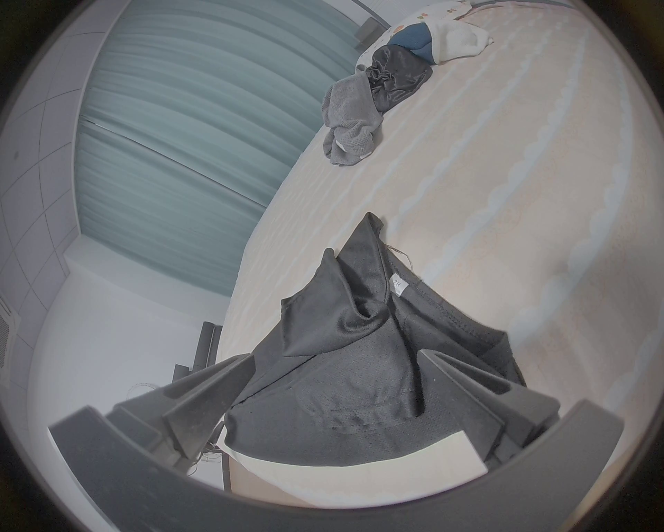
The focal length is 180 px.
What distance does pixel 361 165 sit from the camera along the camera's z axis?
302 mm

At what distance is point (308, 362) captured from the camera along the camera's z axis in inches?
8.03

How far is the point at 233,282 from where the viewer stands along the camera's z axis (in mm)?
2234

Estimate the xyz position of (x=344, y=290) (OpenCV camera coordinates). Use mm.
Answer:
(13, 25, 183)

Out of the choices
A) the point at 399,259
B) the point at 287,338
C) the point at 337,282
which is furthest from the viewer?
the point at 287,338

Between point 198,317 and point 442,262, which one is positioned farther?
point 198,317

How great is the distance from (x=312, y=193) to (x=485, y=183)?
41.4cm

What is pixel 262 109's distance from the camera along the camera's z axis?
1.01m

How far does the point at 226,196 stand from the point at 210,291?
155.0 centimetres

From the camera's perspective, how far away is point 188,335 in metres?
2.01

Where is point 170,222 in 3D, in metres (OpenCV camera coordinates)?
(-1.702, -0.464, 1.462)

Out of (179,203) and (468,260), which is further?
(179,203)

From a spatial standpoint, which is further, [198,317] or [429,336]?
[198,317]

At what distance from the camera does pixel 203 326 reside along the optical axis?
1.98 m

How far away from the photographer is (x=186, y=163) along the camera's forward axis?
1.14m

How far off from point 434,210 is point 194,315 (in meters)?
2.71

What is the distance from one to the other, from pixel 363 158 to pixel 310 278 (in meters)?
0.24

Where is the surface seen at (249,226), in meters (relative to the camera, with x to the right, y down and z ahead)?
(-0.837, -0.403, 1.696)

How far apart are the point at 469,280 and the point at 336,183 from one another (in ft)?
1.05

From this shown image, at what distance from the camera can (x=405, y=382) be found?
0.10m

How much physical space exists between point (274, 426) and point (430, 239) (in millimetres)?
311

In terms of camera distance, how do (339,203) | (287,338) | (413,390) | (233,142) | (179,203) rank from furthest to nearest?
(179,203), (233,142), (339,203), (287,338), (413,390)

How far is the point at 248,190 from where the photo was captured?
1442mm
